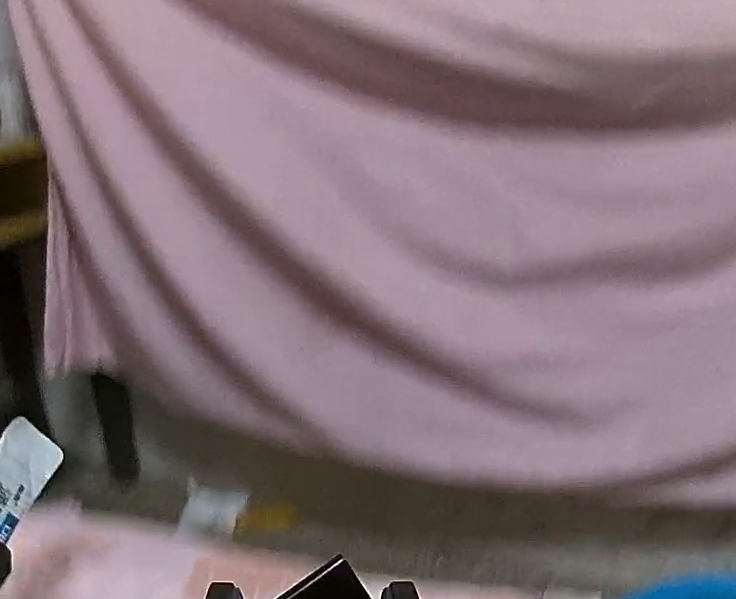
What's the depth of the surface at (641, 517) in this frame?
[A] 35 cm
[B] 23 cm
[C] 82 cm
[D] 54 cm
C
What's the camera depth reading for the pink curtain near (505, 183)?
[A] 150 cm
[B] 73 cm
B
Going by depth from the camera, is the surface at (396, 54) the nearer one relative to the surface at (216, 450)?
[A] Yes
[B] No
A
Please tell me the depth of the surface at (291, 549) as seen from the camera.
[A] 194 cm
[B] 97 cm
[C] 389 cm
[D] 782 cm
B
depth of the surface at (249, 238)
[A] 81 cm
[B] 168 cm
A
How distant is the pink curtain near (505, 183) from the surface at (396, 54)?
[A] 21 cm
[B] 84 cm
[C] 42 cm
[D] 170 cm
A
